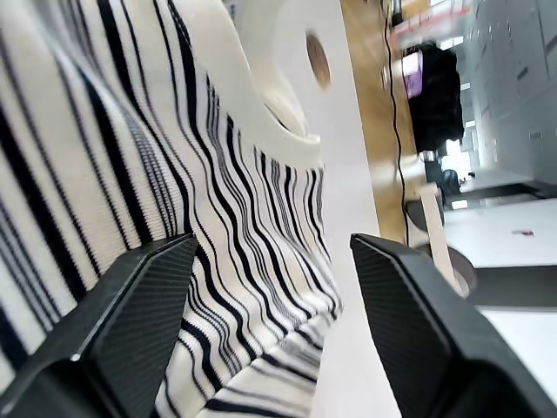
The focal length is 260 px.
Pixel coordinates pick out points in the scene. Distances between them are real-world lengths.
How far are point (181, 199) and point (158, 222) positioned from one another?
0.50 inches

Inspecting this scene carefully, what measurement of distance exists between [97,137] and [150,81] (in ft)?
0.092

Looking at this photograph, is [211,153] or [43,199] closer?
[43,199]

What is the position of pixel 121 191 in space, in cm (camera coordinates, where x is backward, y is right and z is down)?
(-8.5, -4.9, -1.1)

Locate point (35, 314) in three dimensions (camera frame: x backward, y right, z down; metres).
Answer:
(-0.069, -0.063, 0.024)

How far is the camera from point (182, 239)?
0.094m

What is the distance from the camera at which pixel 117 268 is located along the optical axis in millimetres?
67

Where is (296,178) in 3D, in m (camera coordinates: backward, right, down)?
(-0.162, 0.012, -0.029)

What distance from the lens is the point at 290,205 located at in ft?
0.517

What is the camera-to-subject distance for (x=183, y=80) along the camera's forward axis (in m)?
0.099

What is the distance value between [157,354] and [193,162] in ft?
0.227

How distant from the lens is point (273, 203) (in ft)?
0.484

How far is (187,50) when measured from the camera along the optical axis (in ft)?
0.321

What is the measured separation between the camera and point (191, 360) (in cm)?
9.3

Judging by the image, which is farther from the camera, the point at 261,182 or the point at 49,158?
the point at 261,182

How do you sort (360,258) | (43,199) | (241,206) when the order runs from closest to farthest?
1. (43,199)
2. (360,258)
3. (241,206)

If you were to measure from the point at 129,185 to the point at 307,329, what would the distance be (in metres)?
0.109

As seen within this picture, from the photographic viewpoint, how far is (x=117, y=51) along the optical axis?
0.270ft

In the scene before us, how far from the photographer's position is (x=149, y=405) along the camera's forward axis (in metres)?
0.069

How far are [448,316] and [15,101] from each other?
11.3 cm

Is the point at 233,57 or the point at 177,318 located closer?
the point at 177,318

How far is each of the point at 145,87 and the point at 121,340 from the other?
0.260 ft

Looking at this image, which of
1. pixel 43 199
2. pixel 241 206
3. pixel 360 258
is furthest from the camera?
pixel 241 206
